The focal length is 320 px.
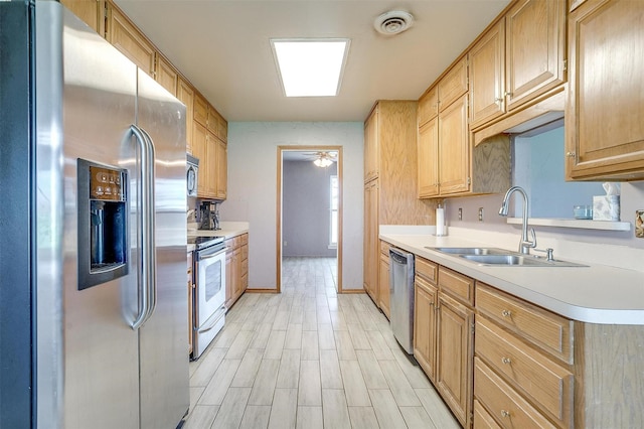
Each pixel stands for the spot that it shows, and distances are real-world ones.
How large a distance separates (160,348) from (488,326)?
1.45 meters

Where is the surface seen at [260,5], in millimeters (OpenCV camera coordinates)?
(-379, -1279, 1936)

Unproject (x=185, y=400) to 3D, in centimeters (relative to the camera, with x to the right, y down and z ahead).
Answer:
(-73, 100, 170)

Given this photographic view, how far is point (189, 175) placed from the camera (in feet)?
9.85

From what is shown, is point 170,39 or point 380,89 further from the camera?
point 380,89

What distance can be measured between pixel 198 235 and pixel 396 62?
2.51 m

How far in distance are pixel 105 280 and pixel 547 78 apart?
2.09 m

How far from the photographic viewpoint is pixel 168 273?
1.50 m

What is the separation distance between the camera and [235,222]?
4457mm

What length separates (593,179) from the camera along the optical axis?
1329 millimetres

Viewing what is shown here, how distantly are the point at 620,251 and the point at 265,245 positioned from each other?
3711mm

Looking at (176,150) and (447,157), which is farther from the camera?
(447,157)

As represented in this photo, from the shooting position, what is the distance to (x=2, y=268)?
33.9 inches

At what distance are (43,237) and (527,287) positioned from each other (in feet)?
4.94

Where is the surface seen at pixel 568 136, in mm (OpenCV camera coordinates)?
(1071, -339, 1375)

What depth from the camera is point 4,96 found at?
2.83ft

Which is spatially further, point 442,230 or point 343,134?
point 343,134

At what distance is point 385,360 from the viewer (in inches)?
96.7

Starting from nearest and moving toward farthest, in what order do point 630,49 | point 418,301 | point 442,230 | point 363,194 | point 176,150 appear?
point 630,49 → point 176,150 → point 418,301 → point 442,230 → point 363,194

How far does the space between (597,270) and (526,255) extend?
1.59 feet

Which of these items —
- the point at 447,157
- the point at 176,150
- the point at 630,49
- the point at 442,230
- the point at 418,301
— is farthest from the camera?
the point at 442,230

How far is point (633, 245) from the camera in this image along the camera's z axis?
1.43 meters

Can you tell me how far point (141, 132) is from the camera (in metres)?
1.22
